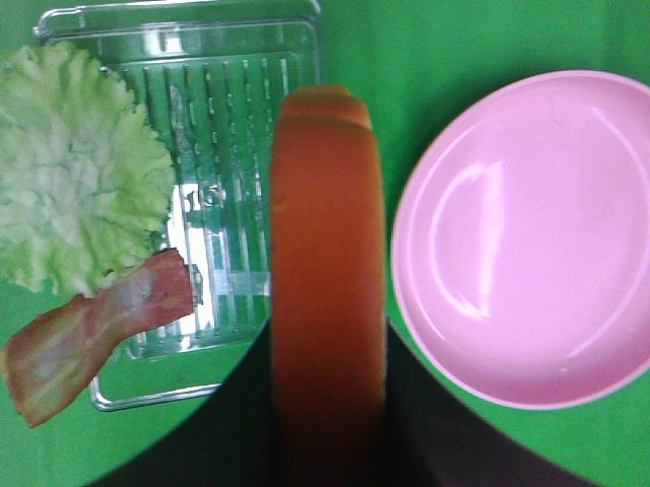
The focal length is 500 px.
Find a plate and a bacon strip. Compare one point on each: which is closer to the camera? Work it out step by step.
Plate: at (520, 258), depth ~ 32.9 cm
Bacon strip: at (55, 355), depth ~ 22.6 cm
Comparison: 22.6 < 32.9
Answer: bacon strip
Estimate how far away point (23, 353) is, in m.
0.21
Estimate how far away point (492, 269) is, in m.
0.33
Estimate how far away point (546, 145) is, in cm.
31.6
